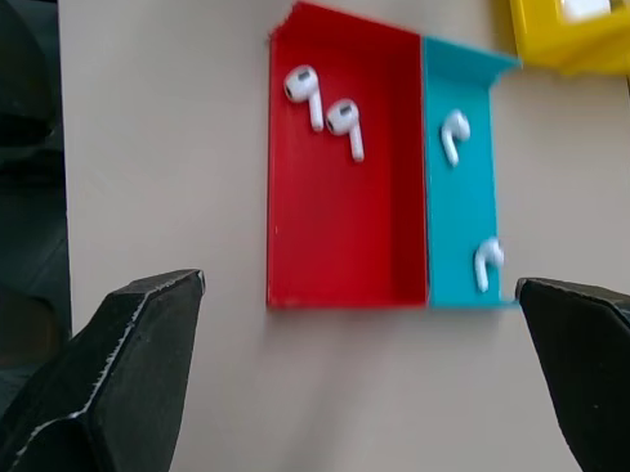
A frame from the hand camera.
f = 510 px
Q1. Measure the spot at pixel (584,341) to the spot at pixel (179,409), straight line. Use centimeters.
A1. 6.7

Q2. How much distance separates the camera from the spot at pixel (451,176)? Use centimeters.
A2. 29.9

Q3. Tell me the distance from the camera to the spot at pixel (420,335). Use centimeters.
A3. 27.4

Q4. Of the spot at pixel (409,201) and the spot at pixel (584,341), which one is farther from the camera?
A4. spot at pixel (409,201)

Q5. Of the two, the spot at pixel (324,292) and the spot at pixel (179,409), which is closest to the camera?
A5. spot at pixel (179,409)

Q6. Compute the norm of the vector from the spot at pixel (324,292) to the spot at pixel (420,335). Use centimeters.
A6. 6.2

